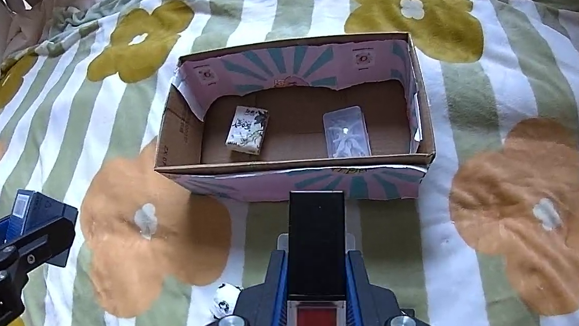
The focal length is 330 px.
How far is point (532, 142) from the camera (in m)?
0.39
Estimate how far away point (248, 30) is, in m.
0.55
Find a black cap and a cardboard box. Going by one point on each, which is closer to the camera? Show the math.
Black cap: pixel (317, 214), depth ≈ 11.4 cm
Cardboard box: pixel (302, 79), depth ≈ 44.8 cm
Comparison: 11.4 < 44.8
Answer: black cap
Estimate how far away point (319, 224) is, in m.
0.11
